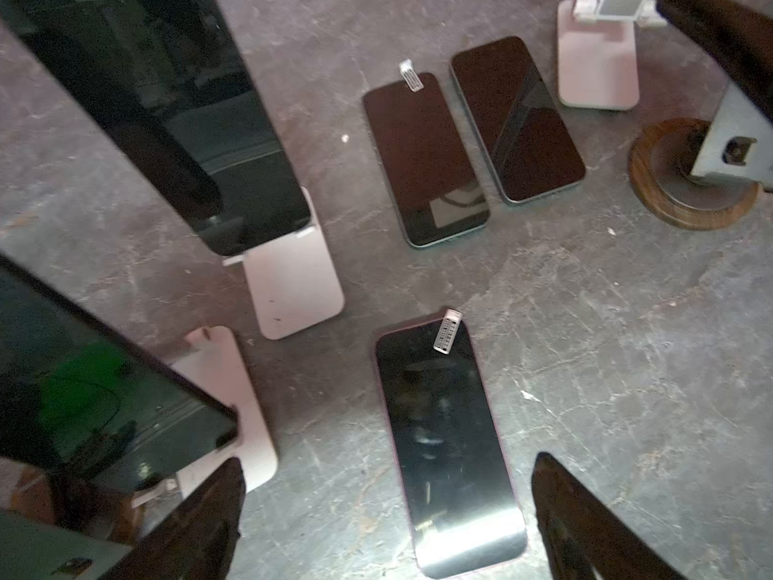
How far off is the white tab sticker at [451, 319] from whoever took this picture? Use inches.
about 9 inches
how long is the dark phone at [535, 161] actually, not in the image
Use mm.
about 145 millimeters
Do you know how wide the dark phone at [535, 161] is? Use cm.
about 7 centimeters
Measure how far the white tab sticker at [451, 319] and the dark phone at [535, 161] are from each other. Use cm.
about 14 centimeters
